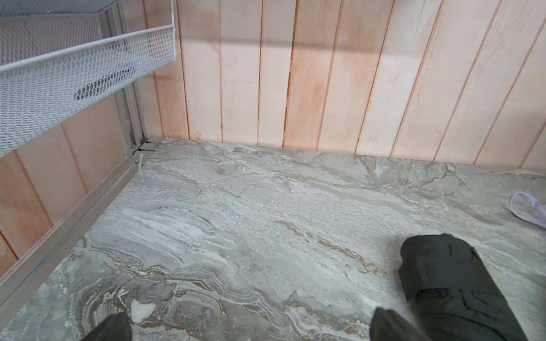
| the spot at [353, 269] vs the spot at [427, 298] depth delta | 0.04 meters |
| the spot at [469, 152] z distance from camera | 0.49 meters |
| farther one between the spot at [334, 267] and the spot at [233, 141] | The spot at [233, 141] |
